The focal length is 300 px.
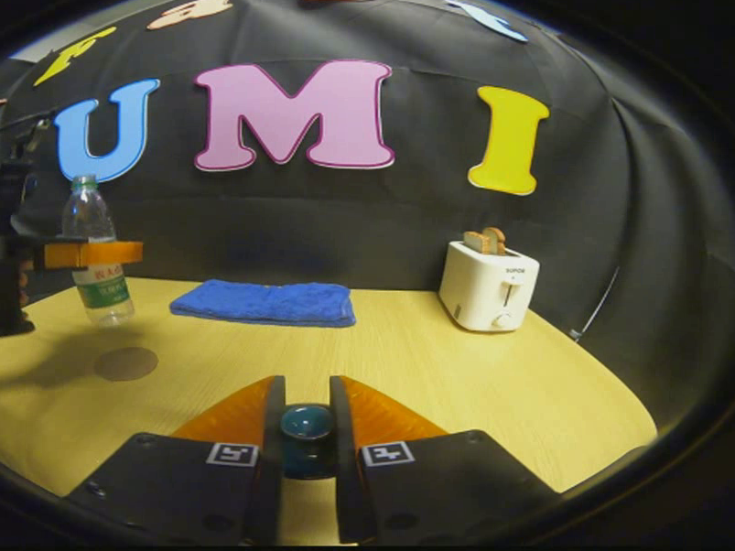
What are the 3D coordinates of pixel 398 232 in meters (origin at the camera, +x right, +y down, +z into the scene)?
(0.067, -0.103, 0.608)

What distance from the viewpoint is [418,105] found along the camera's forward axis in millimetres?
481

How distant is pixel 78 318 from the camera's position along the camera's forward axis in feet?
1.24

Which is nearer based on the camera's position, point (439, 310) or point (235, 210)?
point (235, 210)

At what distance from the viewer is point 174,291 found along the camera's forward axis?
0.57 m

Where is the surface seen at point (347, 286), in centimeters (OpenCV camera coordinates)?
(-4.5, 3.0, 66.7)

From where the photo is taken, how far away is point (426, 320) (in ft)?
1.84

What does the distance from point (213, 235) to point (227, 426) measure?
1.920 feet

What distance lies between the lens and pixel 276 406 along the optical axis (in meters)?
0.10

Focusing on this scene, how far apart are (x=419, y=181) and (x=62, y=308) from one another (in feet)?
2.88

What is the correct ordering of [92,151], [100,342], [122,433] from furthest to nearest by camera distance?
1. [92,151]
2. [100,342]
3. [122,433]

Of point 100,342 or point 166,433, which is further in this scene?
point 100,342

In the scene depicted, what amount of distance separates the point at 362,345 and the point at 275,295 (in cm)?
23.2

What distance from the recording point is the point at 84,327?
360 millimetres

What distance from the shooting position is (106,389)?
0.24 m

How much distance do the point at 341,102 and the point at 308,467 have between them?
23.27 inches

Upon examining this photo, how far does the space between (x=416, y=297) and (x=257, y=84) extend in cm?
62.2

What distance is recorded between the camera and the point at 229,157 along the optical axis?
487mm

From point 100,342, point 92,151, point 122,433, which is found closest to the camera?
point 122,433

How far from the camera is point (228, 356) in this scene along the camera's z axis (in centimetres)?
38.0

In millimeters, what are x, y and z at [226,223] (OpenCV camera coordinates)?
(-294, -127, 558)

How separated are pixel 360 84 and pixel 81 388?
2.439 feet

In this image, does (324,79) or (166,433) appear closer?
(166,433)
